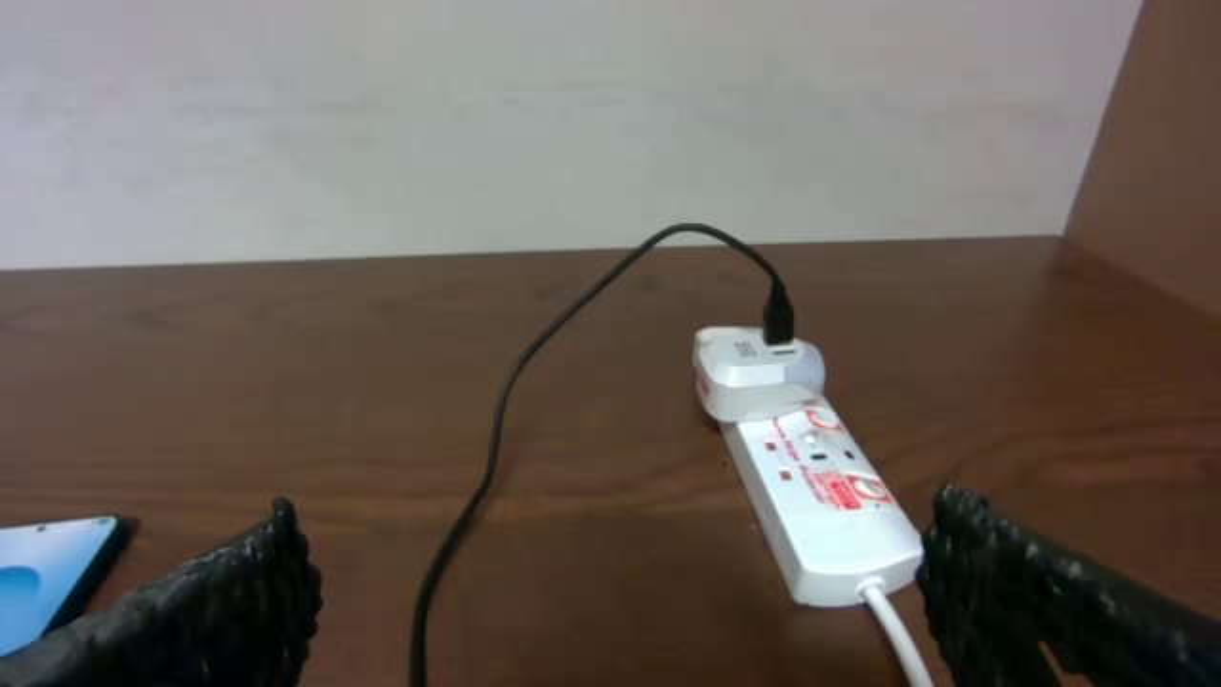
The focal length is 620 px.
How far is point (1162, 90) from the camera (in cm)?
53.3
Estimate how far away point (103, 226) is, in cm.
56.6
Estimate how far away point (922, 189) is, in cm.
62.2
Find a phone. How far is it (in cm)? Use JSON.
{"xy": [48, 565], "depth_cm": 28.2}
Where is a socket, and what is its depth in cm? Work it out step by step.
Pixel: (819, 489)
Endpoints: (762, 527), (879, 476)
Size in the image = √((879 - 762)² + (527 - 476)²) = 128 px
Physical size ≈ 6.7 cm
Depth = focal length · physical size / size in the image = 620 · 6.7 / 128 = 32.5 cm
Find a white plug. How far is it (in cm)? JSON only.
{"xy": [754, 369], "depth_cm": 33.5}
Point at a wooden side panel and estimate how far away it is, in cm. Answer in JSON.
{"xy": [1164, 174], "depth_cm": 53.8}
